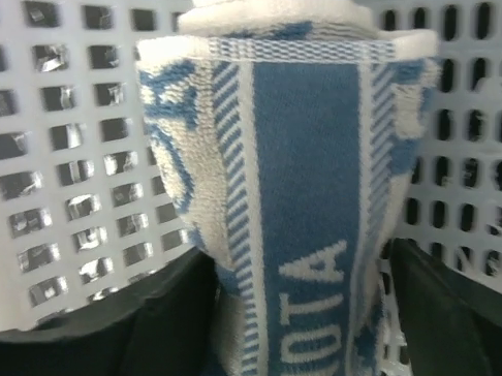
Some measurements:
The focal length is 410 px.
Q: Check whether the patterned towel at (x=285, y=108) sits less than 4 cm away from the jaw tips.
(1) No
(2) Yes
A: (1) No
